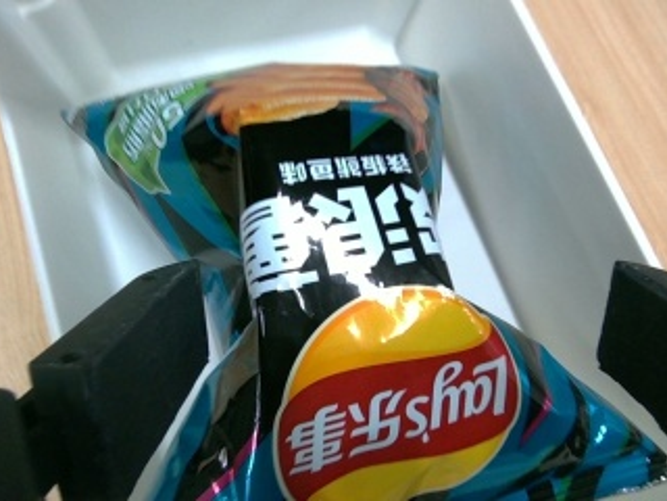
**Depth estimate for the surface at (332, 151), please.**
11.6 cm

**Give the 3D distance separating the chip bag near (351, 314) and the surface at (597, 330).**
13.9 cm

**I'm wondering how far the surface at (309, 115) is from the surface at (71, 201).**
13.4 cm

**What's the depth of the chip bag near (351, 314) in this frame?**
9.9 cm

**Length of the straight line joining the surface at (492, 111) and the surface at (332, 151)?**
12.3 cm

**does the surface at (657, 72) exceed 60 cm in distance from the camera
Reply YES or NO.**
NO

